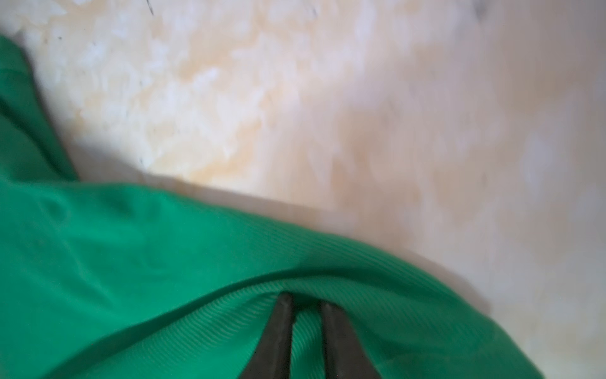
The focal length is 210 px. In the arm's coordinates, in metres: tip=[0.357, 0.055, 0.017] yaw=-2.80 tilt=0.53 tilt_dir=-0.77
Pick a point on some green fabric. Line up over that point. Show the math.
Green fabric: pixel (144, 278)
Spot straight below the gripper: (304, 306)
Error right in the picture ≈ -0.083 m
Error up in the picture ≈ 0.006 m
Picture right, in the arm's axes = (cos(yaw), sin(yaw)) = (cos(-2.80), sin(-2.80)) = (-0.942, -0.335)
Picture up, in the arm's axes = (-sin(yaw), cos(yaw)) = (0.335, -0.942)
Move = error right × picture right + error up × picture up = -0.083 × (-0.942, -0.335) + 0.006 × (0.335, -0.942) = (0.080, 0.022) m
New position = tip + move = (0.357, 0.055) + (0.080, 0.022) = (0.437, 0.077) m
Distance to move = √(0.080² + 0.022²) = 0.083 m
Already lined up (within 0.02 m)? 0.083 ≥ 0.02, so no
